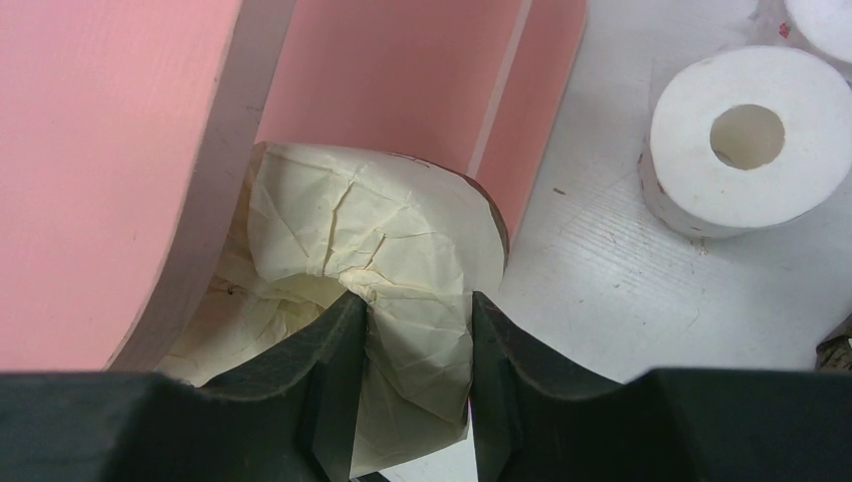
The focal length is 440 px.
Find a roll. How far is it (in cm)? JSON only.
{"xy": [747, 158], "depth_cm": 27.4}
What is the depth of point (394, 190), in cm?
12.5
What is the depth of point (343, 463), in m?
0.099
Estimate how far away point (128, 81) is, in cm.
10.8
